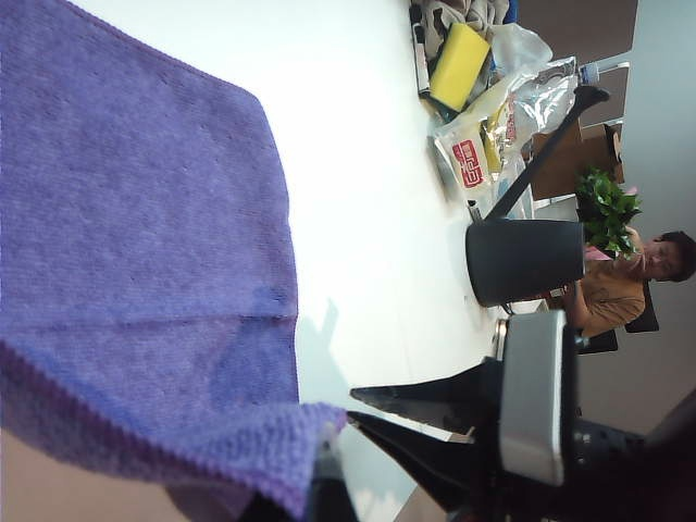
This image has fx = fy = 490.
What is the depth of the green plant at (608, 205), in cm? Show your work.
Actual size ~ 21.5 cm
Edges: (608, 174), (608, 251)
Size in the image = 251 - 174 = 77 px
Distance = focal length * actual size / size in the image = 490 * 21.5 / 77 = 136.8 cm
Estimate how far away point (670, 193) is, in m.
2.65
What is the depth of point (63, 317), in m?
0.21
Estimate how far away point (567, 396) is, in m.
0.20
